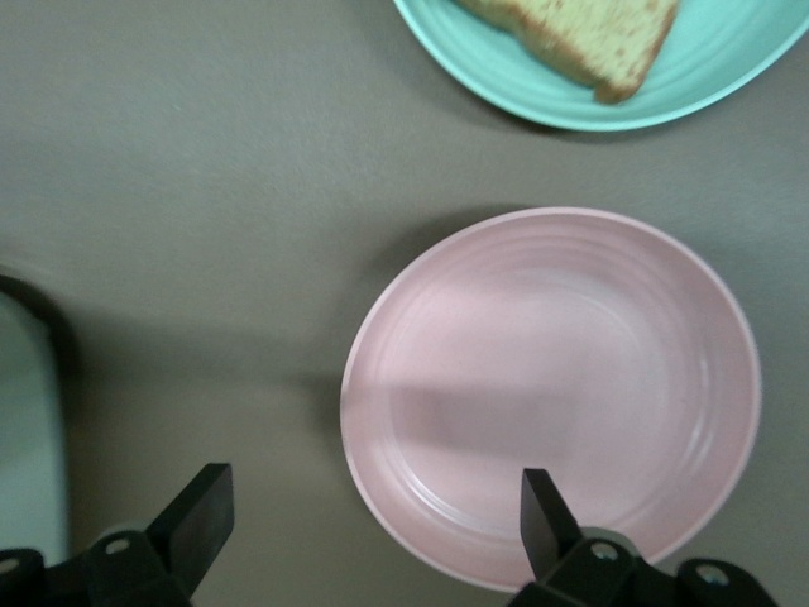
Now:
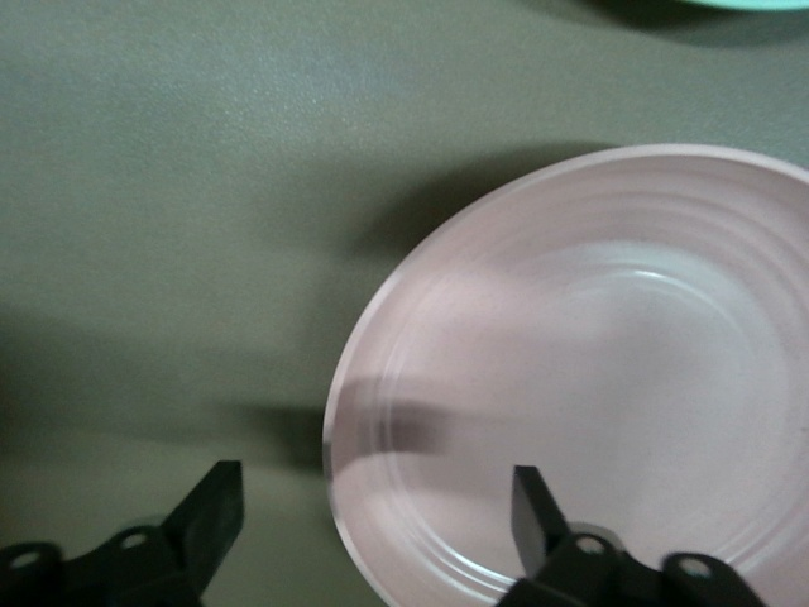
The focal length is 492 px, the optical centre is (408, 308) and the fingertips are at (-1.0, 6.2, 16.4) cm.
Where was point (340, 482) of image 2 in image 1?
[351, 431]
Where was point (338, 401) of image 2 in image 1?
[350, 376]
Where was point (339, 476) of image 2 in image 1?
[350, 428]
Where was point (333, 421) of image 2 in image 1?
[347, 390]
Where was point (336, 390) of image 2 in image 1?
[350, 368]
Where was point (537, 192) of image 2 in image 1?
[482, 235]
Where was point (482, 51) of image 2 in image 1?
[441, 149]
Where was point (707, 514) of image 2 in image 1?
[620, 467]
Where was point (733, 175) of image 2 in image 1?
[609, 227]
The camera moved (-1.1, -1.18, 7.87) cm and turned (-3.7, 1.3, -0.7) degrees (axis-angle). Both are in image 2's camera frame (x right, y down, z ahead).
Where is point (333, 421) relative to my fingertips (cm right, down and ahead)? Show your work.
In image 1: (347, 390)
Lens distortion: small
Without the rotation = (347, 390) rotated by (3.7, -1.3, 0.7) degrees = (335, 357)
Parallax in y = 357 - 421 = -64 px
Pixels from centre = 357 - 308 = 49 px
Depth = (focal length * move down - pixels from centre * move ahead) / parallax = (492 * (-1.18) - 49 * 7.87) / (-64) = (-580.56 - 385.63) / (-64) = -966.19 / (-64) = 15.1 cm
Right of the camera = (x - centre x) * depth / focal length = (333 - 408) * 15.1 / 492 = -2.3 cm
Down from the camera = (y - centre y) * depth / focal length = (421 - 308) * 15.1 / 492 = 3.5 cm
Offset = (right, down, depth) - fingertips = (-2.3, 3.5, 15.1) - (-1.0, 6.2, 16.4) = (-1.3, -2.7, -1.3) cm
Is that point where the fingertips would close? no
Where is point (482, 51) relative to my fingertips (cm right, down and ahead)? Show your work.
In image 1: (441, 149)
Lens distortion: small
Without the rotation = (441, 149) rotated by (3.7, -1.3, 0.7) degrees = (433, 114)
Parallax in y = 114 - 51 = 63 px
Pixels from centre = 114 - 308 = -194 px
Depth = (focal length * move down - pixels from centre * move ahead) / parallax = (492 * (-1.18) - (-194) * 7.87) / 63 = (-580.56 - (-1526.78)) / 63 = 946.22 / 63 = 15.0 cm
Right of the camera = (x - centre x) * depth / focal length = (482 - 408) * 15.0 / 492 = 2.3 cm
Down from the camera = (y - centre y) * depth / focal length = (51 - 308) * 15.0 / 492 = -7.8 cm
Offset = (right, down, depth) - fingertips = (2.3, -7.8, 15.0) - (-1.0, 6.2, 16.4) = (3.3, -14.0, -1.4) cm
Is that point where the fingertips would close? no
